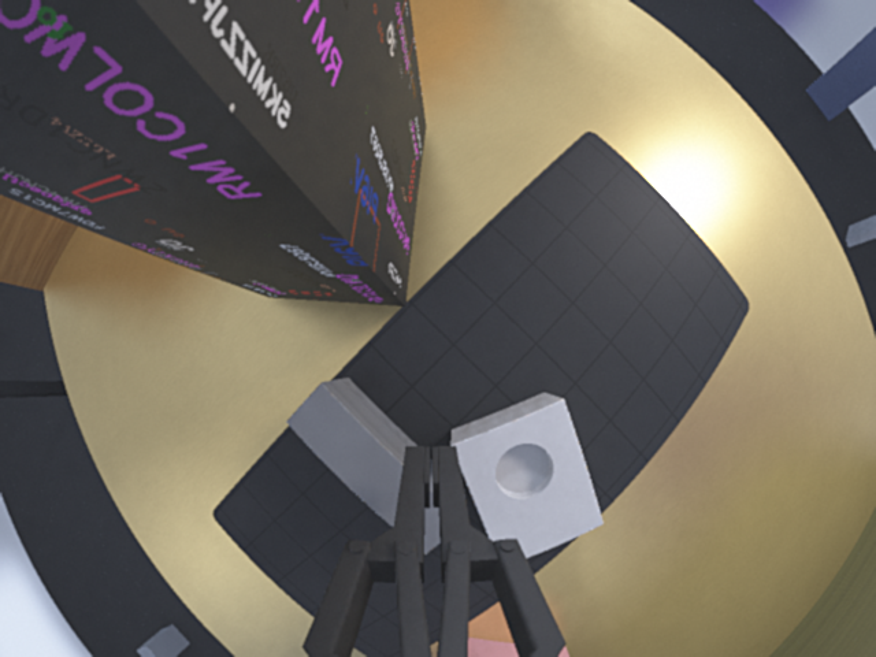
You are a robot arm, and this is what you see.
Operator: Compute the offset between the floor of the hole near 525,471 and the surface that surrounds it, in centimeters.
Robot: 1.0
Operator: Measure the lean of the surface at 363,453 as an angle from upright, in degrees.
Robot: 90
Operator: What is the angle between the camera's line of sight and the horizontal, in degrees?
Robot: 84
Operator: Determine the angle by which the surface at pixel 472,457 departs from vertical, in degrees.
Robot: 90
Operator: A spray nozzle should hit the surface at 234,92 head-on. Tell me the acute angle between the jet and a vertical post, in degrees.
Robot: 90
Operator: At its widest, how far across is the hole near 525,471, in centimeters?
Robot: 3.3
